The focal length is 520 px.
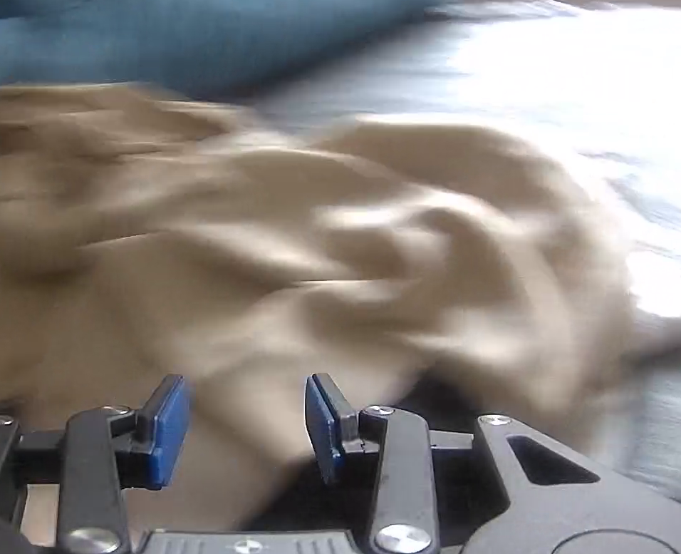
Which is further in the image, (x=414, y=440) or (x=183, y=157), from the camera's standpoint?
(x=183, y=157)

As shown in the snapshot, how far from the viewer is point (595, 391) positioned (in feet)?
0.787

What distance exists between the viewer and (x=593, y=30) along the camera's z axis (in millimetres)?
792

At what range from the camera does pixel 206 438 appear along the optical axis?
0.787 feet

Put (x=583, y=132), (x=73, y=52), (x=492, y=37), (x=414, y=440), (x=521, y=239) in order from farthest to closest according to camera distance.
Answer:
(x=492, y=37) → (x=73, y=52) → (x=583, y=132) → (x=521, y=239) → (x=414, y=440)

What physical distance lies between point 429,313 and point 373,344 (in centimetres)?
3.1

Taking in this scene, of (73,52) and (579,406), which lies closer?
(579,406)

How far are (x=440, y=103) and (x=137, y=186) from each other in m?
0.418

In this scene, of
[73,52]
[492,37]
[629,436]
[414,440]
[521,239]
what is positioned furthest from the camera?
[492,37]

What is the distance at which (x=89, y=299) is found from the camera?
31.3 cm

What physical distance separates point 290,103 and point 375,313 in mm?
574

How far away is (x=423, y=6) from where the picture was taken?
3.569ft

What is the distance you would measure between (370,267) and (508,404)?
0.101 m

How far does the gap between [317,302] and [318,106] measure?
50.1 cm

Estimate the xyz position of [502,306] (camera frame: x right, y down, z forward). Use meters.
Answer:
(0.078, 0.014, 0.248)

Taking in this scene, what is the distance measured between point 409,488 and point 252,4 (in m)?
0.902

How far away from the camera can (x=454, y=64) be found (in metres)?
0.753

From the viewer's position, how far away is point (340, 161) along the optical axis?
1.187 ft

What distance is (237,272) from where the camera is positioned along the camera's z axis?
1.003ft

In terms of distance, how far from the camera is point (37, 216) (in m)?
0.338

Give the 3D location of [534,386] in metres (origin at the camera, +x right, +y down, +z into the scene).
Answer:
(0.088, 0.049, 0.226)

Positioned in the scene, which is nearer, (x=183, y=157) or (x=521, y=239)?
(x=521, y=239)

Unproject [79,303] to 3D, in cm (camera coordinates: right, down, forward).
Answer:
(-16.7, 1.8, 31.5)
